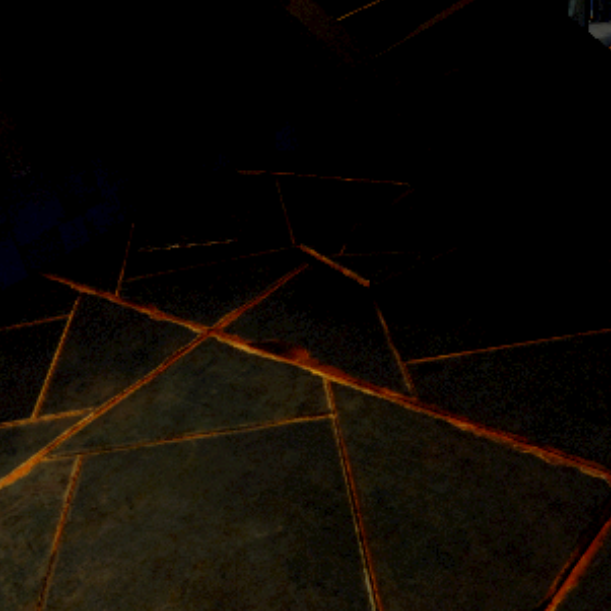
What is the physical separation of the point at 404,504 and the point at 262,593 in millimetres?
813

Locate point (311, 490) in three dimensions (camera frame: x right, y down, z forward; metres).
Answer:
(0.02, 0.95, 3.29)

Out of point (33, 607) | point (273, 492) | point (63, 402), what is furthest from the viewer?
point (63, 402)

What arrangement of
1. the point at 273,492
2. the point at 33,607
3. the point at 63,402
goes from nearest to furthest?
the point at 33,607 → the point at 273,492 → the point at 63,402

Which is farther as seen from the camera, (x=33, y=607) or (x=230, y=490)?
(x=230, y=490)

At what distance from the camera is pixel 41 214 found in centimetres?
631

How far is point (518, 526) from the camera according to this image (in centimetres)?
299

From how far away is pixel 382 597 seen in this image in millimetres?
2718

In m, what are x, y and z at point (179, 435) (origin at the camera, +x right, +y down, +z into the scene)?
(-0.76, 0.79, 3.79)

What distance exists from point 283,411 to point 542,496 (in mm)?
1422

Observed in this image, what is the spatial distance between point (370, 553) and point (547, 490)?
86cm

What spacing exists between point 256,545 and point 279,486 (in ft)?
1.29

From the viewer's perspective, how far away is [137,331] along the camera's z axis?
4.96m

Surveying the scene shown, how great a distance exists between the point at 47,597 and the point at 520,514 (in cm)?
223

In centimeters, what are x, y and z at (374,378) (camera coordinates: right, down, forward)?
(39, 46, 403)

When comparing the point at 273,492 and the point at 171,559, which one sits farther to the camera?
the point at 273,492

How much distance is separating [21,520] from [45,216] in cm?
385

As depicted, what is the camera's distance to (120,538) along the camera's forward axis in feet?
10.3

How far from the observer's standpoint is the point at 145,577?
114 inches

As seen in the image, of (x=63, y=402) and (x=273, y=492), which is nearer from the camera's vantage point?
(x=273, y=492)

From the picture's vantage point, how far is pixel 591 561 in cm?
280

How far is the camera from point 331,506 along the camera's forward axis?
319 cm

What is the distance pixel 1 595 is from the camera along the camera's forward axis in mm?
2871
